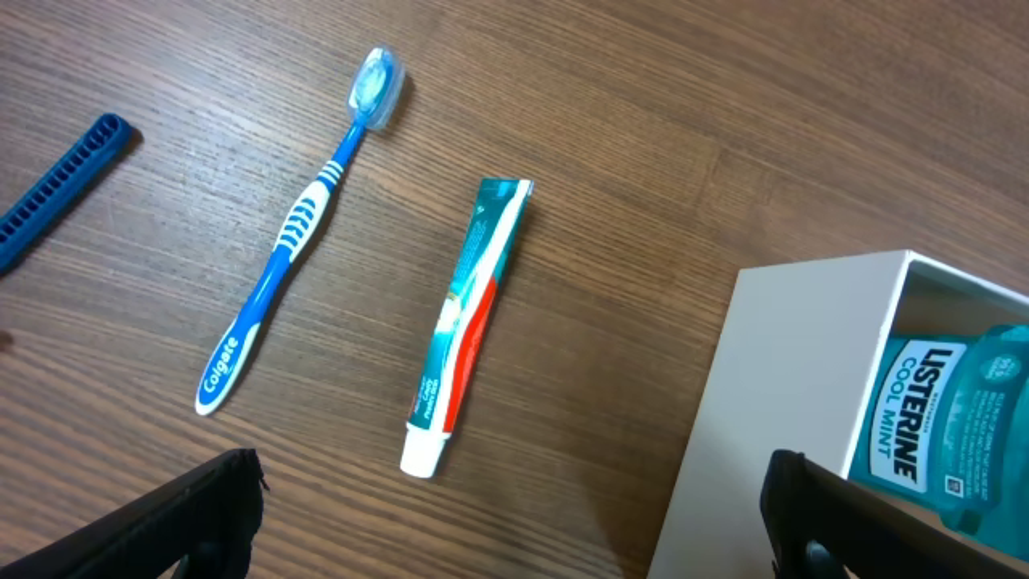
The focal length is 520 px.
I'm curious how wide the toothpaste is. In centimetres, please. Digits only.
2.2
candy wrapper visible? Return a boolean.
False
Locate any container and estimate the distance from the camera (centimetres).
756,435, 22.4 centimeters
